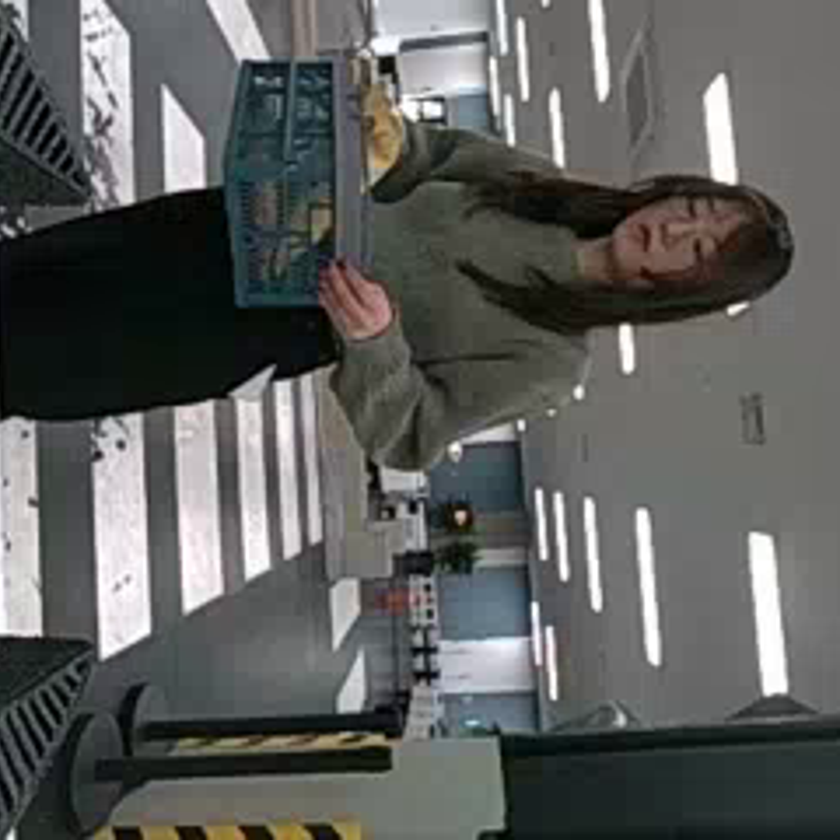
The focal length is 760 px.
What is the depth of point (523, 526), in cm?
1053.1
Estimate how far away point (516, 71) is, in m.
9.713
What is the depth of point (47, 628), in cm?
205.3
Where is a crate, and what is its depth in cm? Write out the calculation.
Position in the image: (313, 218)
Edges: (225, 187), (361, 179)
Apparent size = sqrt((361 - 225)**2 + (187 - 179)**2) = 136 px
Actual size ~ 16.9 cm
Depth = focal length * actual size / apparent size = 760 * 16.9 / 136 = 94.4 cm
